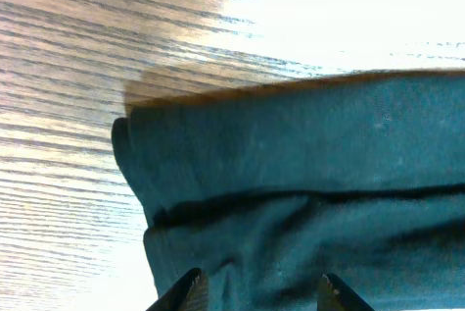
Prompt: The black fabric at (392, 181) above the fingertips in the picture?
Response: yes

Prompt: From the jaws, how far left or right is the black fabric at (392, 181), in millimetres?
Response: 53 millimetres right

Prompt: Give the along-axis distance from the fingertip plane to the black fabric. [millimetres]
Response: approximately 46 millimetres

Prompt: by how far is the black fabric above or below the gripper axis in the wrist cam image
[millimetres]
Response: 11 millimetres up

